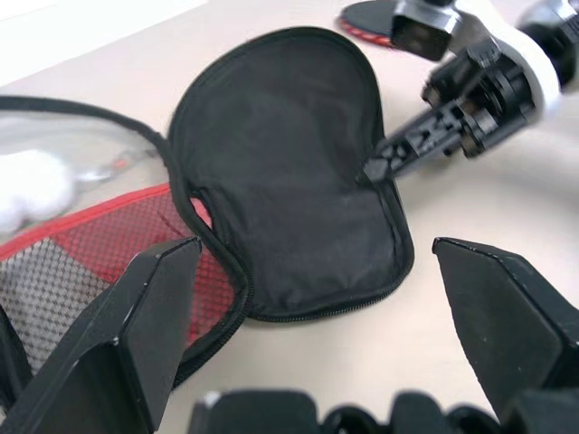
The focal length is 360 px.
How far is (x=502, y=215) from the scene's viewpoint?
24.7 cm

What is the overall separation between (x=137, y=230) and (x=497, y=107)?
0.717 ft

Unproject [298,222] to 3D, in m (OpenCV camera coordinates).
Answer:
(0.006, 0.003, 0.233)

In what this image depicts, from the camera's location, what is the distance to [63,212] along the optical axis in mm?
250

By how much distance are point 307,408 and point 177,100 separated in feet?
1.10

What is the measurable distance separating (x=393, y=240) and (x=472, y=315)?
0.14 metres

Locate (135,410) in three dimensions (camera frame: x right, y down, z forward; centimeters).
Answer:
(-2.9, 3.6, 6.6)

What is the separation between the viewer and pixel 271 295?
20.2 cm

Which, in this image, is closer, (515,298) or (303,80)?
(515,298)

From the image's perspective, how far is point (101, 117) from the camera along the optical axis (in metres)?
0.31

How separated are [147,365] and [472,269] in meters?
0.08

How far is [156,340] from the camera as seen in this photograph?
71 millimetres

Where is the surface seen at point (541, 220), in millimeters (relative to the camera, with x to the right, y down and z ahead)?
(176, 1, 246)

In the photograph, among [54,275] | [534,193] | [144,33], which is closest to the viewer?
[54,275]

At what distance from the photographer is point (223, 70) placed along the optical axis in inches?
12.41

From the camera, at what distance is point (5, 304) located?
0.593ft

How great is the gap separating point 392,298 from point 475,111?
117 mm

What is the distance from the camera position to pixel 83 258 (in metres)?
0.20

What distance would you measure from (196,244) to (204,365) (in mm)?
100

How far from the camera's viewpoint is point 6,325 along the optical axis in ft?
0.58

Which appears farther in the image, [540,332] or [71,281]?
[71,281]

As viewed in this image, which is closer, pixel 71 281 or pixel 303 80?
pixel 71 281

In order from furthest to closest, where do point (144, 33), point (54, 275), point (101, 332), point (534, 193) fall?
1. point (144, 33)
2. point (534, 193)
3. point (54, 275)
4. point (101, 332)
